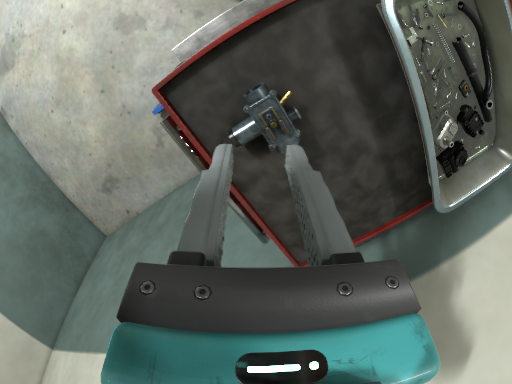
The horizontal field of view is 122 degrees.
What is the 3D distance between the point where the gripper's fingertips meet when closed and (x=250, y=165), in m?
0.213

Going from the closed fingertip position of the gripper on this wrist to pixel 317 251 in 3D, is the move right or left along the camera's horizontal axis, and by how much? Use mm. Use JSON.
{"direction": "right", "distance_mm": 20}

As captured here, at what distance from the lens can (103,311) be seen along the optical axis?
89.8cm

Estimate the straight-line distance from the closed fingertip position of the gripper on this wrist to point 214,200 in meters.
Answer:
0.071

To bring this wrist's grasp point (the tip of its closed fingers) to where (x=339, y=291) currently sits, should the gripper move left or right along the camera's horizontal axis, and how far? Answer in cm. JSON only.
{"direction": "right", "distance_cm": 1.9}

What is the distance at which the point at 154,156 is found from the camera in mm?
1403

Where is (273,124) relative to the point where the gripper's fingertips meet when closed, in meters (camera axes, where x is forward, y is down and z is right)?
(0.120, -0.057, 0.019)

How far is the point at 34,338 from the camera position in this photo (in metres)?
0.822

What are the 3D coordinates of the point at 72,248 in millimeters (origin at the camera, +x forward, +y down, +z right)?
(1429, 431, -1399)

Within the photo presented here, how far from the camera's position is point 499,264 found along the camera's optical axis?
25.6 centimetres

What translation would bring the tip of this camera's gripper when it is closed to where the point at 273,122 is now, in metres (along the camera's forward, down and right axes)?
(0.119, -0.059, 0.019)

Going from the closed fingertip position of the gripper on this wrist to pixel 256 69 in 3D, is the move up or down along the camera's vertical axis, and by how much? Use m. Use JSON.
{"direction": "up", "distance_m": 0.139}

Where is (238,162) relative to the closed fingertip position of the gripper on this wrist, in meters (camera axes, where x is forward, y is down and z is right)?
(0.209, -0.021, -0.030)

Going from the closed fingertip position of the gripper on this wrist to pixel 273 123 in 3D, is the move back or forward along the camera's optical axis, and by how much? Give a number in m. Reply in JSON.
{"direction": "forward", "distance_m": 0.119}

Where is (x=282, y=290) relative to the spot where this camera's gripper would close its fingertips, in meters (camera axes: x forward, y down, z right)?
(-0.109, 0.051, 0.004)

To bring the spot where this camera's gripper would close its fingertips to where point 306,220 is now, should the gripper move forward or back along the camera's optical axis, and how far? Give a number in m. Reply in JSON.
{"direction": "back", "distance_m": 0.064}
